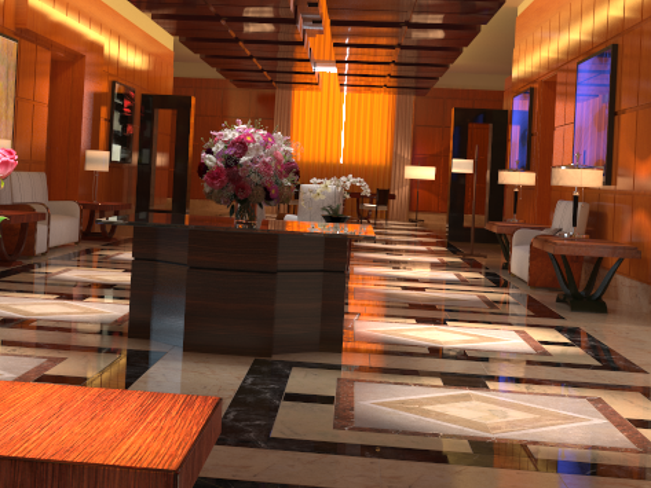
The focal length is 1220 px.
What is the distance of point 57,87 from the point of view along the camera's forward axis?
1824 centimetres

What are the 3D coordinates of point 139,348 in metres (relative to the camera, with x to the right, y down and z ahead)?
(-1.09, 0.61, 7.11)

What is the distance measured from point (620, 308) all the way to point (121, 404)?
946 cm

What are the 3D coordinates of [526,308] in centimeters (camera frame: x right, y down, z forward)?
(175, 56, 1104)

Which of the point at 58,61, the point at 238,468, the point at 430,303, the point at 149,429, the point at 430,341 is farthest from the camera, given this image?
the point at 58,61

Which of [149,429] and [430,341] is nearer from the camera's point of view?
[149,429]

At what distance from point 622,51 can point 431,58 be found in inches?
373

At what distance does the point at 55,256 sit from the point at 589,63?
6.40m

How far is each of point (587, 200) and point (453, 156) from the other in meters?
8.99

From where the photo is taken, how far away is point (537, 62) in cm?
1839

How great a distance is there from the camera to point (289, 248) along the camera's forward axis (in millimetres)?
7247

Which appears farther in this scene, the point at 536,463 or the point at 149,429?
the point at 536,463

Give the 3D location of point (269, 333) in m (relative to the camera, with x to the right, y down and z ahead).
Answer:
(-0.33, 0.51, 7.08)

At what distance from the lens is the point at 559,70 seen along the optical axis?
644 inches

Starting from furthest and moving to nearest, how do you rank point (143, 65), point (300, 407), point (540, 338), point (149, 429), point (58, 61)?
point (143, 65)
point (58, 61)
point (540, 338)
point (300, 407)
point (149, 429)

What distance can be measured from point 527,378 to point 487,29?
1838cm

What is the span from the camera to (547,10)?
702 inches

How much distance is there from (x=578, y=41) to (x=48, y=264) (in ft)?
22.8

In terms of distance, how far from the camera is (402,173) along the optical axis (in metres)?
34.5

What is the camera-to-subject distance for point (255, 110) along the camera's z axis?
1361 inches

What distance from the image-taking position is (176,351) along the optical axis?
710cm

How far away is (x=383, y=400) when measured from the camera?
5970mm

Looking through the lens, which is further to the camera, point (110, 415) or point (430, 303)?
point (430, 303)
